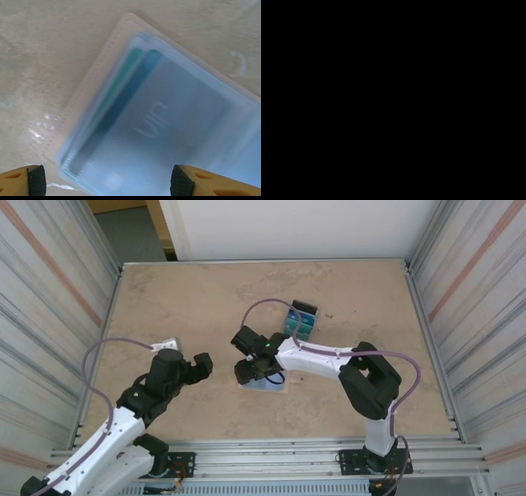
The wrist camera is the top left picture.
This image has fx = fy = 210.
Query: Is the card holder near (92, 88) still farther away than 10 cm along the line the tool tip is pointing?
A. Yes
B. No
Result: B. No
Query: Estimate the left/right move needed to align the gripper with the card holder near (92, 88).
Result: Left: 0.4 in
